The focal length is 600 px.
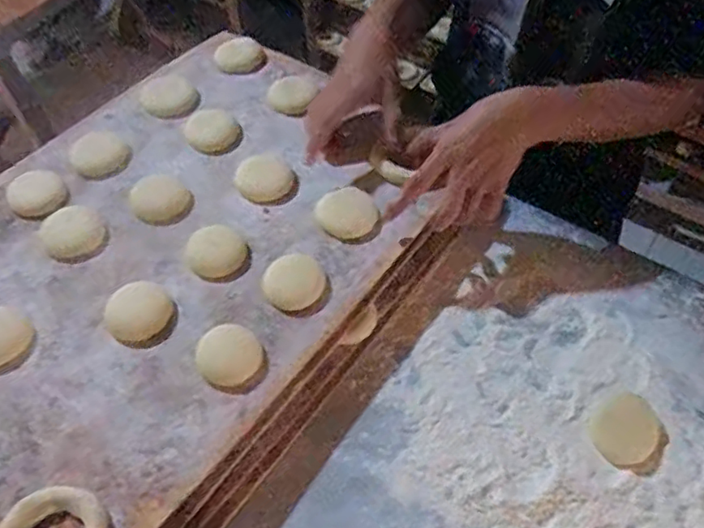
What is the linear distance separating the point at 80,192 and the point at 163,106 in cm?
15.4

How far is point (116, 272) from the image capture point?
0.601 m

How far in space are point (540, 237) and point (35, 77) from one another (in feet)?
6.063

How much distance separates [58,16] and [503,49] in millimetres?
1215

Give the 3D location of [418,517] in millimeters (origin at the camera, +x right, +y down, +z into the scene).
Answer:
(57, 218, 516)

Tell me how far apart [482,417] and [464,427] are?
20 millimetres

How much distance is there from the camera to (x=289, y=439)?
552mm

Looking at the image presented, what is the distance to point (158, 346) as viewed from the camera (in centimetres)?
55.3

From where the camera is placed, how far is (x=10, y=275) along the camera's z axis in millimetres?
620

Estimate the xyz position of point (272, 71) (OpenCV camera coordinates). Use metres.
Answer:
(-0.103, -0.251, 0.789)

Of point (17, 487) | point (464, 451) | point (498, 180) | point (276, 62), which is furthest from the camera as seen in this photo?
point (276, 62)

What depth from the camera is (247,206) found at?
0.648 meters

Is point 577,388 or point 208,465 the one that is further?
point 577,388

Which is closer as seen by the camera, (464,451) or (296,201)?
(464,451)

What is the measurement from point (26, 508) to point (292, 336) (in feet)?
0.801

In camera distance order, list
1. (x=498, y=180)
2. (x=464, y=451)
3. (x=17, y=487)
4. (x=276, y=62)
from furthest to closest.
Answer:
(x=276, y=62), (x=498, y=180), (x=464, y=451), (x=17, y=487)

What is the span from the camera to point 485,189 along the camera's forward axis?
61.4 centimetres

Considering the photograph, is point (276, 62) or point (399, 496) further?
point (276, 62)

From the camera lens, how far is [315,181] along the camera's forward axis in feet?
2.172

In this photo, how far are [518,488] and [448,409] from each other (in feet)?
0.302

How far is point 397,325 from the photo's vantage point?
0.627 metres

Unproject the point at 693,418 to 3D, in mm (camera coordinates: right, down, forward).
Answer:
(324, 146, 562)

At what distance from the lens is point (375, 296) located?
604 millimetres
